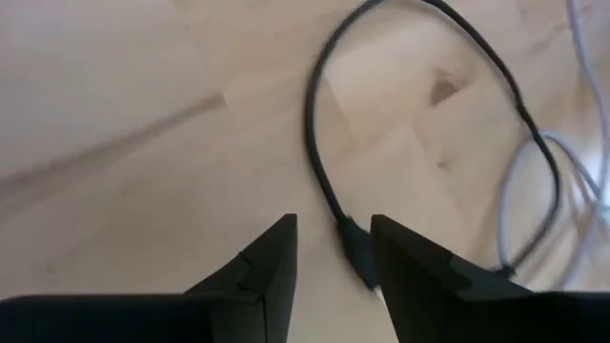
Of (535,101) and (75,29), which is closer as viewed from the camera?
(75,29)

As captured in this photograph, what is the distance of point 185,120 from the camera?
109mm

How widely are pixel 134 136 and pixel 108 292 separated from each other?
4.9 cm

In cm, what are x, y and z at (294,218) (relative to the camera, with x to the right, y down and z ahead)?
(-0.4, 1.4, 10.2)

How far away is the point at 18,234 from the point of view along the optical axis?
85 mm

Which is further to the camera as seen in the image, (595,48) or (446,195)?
(595,48)

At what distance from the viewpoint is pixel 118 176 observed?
0.098m

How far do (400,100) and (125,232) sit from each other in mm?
135

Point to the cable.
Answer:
(357, 256)

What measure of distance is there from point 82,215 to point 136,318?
76 mm

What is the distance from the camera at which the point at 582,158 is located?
0.827 ft

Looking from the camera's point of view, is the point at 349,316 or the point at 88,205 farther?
the point at 349,316

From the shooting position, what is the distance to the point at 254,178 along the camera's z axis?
119 millimetres

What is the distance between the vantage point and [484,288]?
57 mm

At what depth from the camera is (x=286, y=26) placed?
0.131 metres

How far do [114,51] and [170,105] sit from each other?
2.3cm

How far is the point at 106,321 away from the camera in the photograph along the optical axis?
35mm

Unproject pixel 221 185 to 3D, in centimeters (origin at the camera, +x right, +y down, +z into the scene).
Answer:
(-3.1, 0.4, 11.3)
